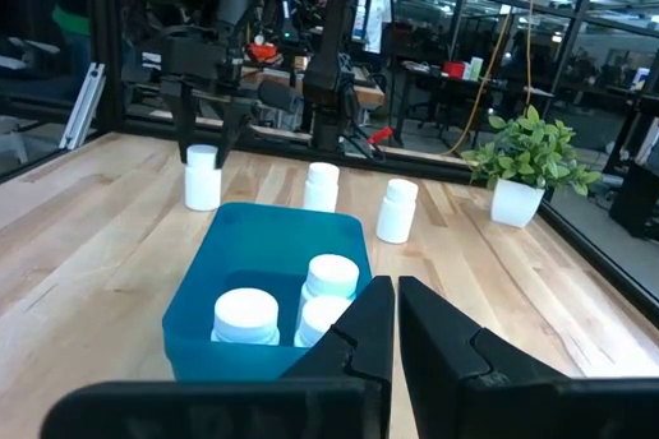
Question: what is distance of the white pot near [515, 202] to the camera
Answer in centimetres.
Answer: 59.0 cm

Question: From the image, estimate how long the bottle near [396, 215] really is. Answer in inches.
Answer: 2.9 in

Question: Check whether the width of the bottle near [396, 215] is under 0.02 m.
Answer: no

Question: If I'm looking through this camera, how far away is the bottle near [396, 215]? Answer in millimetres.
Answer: 485 mm

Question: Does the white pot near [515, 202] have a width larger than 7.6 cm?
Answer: no

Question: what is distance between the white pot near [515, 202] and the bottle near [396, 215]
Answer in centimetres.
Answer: 20.7 cm

